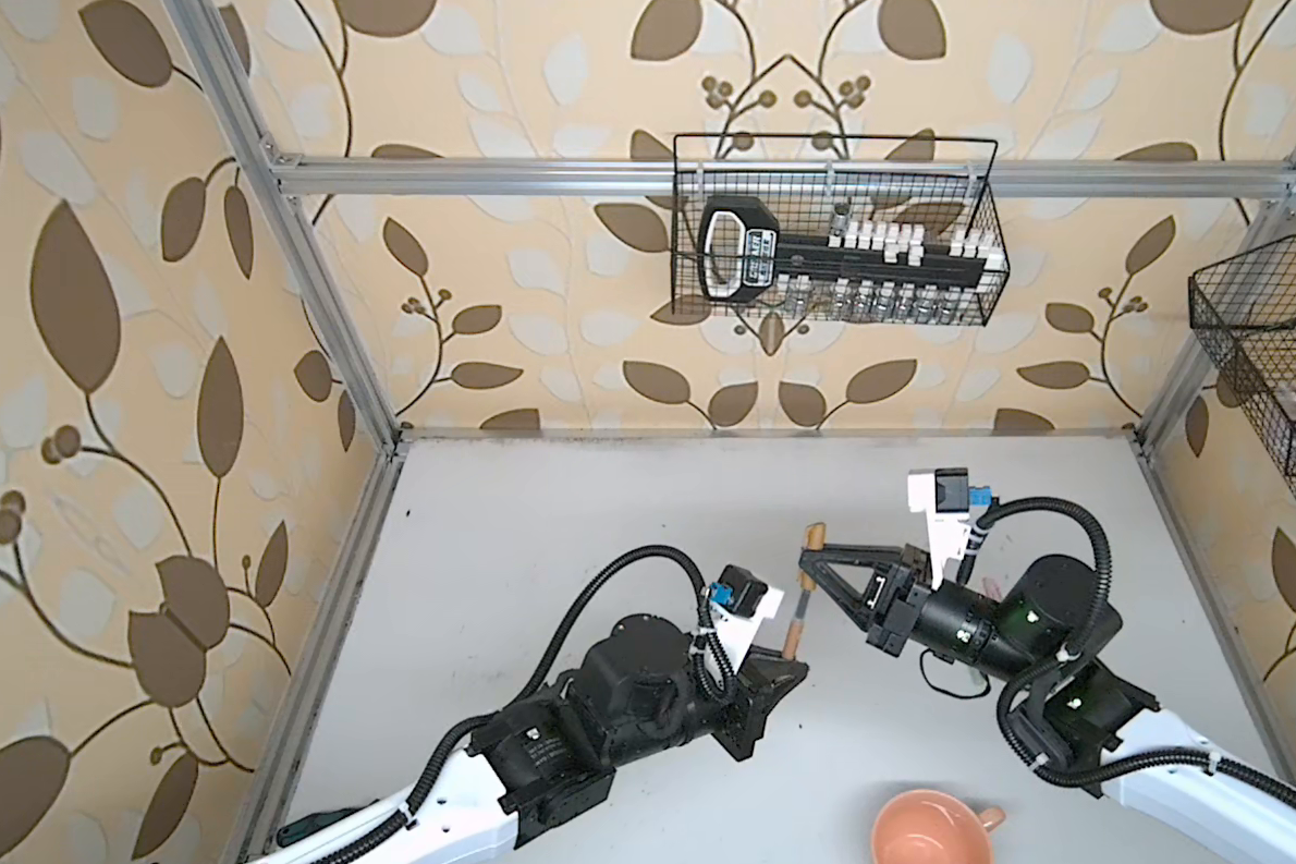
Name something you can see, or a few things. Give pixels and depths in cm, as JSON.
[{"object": "black white remote tool", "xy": [743, 255], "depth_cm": 85.3}, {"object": "peach ceramic mug", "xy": [933, 851], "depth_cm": 83.3}]
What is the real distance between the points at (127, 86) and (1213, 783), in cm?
106.5
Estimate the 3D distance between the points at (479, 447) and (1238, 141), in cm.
105.2
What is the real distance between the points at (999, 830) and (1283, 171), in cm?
81.2
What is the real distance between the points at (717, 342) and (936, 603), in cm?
63.0
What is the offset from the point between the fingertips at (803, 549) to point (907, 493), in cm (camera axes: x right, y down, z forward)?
7.5, -4.6, -4.8
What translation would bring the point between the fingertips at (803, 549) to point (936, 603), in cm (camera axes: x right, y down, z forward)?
9.8, 3.9, -4.6
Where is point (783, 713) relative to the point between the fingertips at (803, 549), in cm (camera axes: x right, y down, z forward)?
-1.4, 14.2, 2.6
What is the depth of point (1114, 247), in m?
1.019
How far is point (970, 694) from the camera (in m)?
0.670
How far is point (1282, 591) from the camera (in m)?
0.990
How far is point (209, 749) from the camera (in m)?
0.862
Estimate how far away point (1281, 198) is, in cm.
93.4
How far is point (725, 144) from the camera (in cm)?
91.6
